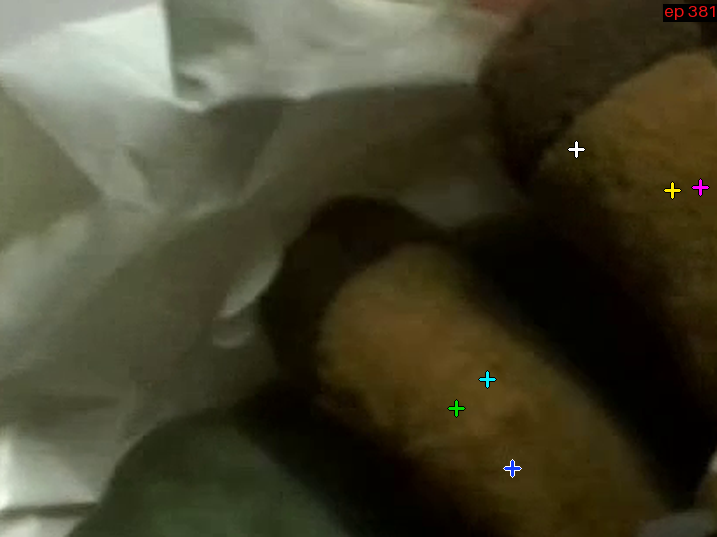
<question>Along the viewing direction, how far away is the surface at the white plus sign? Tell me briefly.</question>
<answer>Somewhere near 0.127 m.</answer>
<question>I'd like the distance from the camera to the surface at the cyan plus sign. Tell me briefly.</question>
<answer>About 0.136 m from the camera.</answer>
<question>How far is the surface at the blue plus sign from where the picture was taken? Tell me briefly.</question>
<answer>Somewhere near 0.134 m.</answer>
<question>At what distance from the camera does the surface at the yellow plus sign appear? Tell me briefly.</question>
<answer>I'd say 0.123 m.</answer>
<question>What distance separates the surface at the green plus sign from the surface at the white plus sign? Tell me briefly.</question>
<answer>Somewhere around 0.031 m.</answer>
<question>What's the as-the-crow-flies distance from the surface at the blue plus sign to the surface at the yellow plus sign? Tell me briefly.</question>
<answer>It comes to 0.034 m.</answer>
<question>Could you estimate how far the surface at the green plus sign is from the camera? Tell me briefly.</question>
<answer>The surface at the green plus sign sits about 0.136 m away.</answer>
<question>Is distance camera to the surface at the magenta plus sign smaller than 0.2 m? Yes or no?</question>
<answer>Yes</answer>
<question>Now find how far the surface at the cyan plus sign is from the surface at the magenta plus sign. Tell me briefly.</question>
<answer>My estimate is 0.031 m.</answer>
